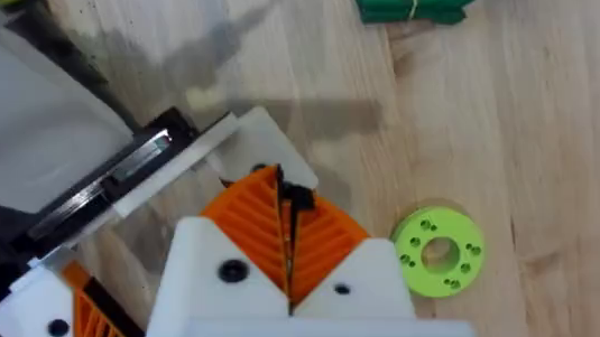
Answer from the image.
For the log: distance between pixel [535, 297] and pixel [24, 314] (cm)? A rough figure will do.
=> about 45 centimeters
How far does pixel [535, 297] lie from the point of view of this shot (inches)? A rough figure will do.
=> about 17 inches
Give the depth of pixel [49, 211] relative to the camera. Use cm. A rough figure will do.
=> about 18 centimeters
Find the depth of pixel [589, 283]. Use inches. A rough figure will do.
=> about 17 inches
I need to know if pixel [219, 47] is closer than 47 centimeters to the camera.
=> yes
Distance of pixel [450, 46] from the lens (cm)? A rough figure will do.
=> about 39 centimeters
